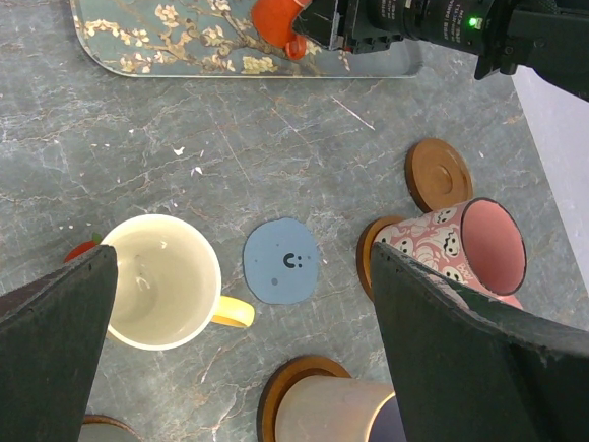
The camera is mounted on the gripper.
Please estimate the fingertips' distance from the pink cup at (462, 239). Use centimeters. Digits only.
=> 28.1
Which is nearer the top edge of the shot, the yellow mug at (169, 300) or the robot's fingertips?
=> The robot's fingertips.
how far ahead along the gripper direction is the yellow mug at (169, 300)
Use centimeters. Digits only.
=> 7.6
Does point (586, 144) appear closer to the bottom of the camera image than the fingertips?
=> Nope.
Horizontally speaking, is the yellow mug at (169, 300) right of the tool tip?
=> Nope.
